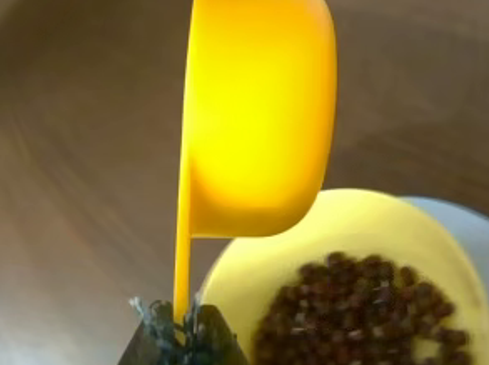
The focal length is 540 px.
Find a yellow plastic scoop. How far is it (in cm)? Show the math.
Position in the image: (261, 64)
Opposite edges: (183, 139), (328, 148)
Apparent size = sqrt((328 - 183)**2 + (148 - 139)**2) = 145 px
Real size ~ 3.0 cm
Distance = focal length * real size / apparent size = 540 * 3.0 / 145 = 11.2 cm
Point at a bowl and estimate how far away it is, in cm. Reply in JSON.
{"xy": [361, 224], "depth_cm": 23.9}
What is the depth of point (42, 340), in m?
0.41
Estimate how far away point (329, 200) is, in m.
0.24
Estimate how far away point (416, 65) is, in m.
0.36
